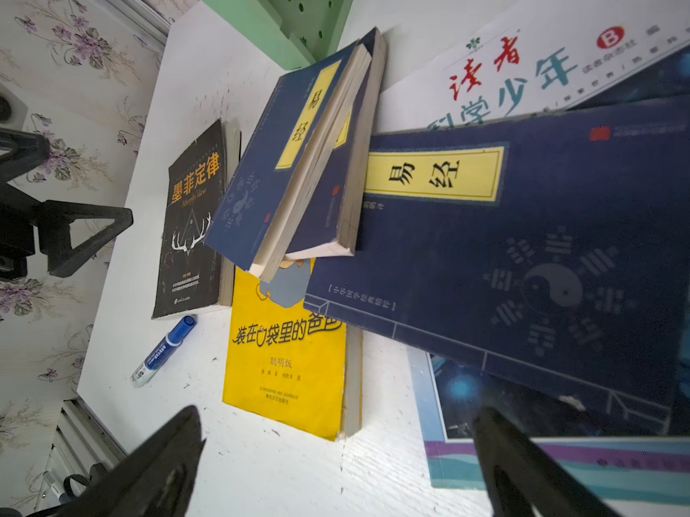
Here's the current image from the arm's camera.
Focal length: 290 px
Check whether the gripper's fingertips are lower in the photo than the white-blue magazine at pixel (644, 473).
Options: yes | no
no

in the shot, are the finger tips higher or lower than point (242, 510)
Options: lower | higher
higher

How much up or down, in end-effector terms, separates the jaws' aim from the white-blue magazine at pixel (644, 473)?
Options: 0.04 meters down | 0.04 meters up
0.04 meters down

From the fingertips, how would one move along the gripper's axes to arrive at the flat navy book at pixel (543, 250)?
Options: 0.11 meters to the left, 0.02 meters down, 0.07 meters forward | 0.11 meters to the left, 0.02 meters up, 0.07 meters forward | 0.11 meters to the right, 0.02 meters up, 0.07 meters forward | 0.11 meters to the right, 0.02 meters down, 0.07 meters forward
0.11 meters to the right, 0.02 meters up, 0.07 meters forward

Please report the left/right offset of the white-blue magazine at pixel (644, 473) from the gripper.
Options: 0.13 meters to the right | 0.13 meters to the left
0.13 meters to the right

